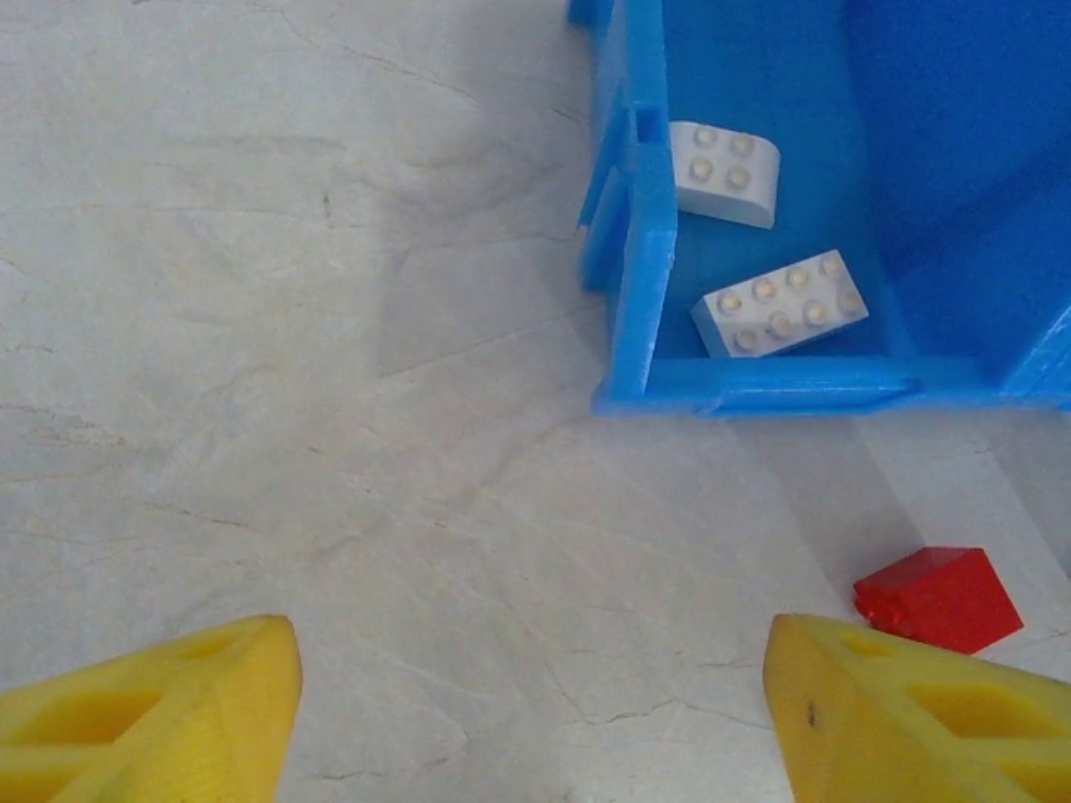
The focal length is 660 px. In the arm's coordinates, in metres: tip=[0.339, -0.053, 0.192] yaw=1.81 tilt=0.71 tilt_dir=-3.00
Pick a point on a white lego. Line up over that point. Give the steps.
White lego: pixel (727, 171)
Spot straight below the gripper: (490, 601)
Offset right in the image ≈ 0.097 m
Offset up in the image ≈ 0.175 m
Image right, in the arm's axes = (cos(yaw), sin(yaw)) = (cos(1.81), sin(1.81)) = (-0.237, 0.972)
Image up, in the arm's axes = (-sin(yaw), cos(yaw)) = (-0.972, -0.237)
Move = offset right × image right + offset up × image up = 0.097 × (-0.237, 0.972) + 0.175 × (-0.972, -0.237) = (-0.193, 0.053) m
Goal = tip + move = (0.339, -0.053) + (-0.193, 0.053) = (0.146, 0.000) m
Distance to move = √((-0.193)² + 0.053²) = 0.200 m
Lined up already (within 0.02 m)? 0.200 ≥ 0.02, so no
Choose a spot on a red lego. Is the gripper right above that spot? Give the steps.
Red lego: pixel (942, 598)
Spot straight below the gripper: (490, 601)
Offset right in the image ≈ 0.166 m
Offset up in the image ≈ 0.001 m
Image right, in the arm's axes = (cos(yaw), sin(yaw)) = (cos(1.81), sin(1.81)) = (-0.237, 0.972)
Image up, in the arm's axes = (-sin(yaw), cos(yaw)) = (-0.972, -0.237)
Move = offset right × image right + offset up × image up = 0.166 × (-0.237, 0.972) + 0.001 × (-0.972, -0.237) = (-0.040, 0.161) m
Goal = tip + move = (0.339, -0.053) + (-0.040, 0.161) = (0.299, 0.108) m
Distance to move = √((-0.040)² + 0.161²) = 0.166 m
Lined up (within 0.02 m)? 0.166 ≥ 0.02, so no
